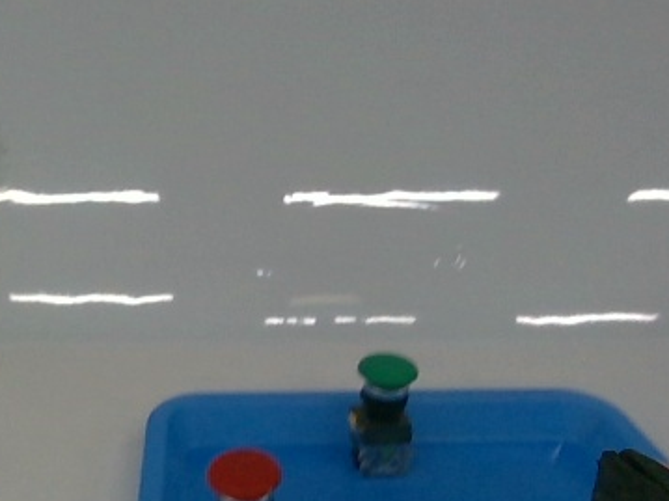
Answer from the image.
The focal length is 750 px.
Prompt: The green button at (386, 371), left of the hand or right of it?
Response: That's right.

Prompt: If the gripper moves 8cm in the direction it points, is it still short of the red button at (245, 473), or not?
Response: yep

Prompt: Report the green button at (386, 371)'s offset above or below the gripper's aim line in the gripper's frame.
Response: The gripper should go 204mm down.

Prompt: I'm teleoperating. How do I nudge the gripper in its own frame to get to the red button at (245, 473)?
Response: Shift 2mm right, 192mm down and 208mm forward.

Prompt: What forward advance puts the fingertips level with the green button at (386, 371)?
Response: The green button at (386, 371) is 313mm ahead.

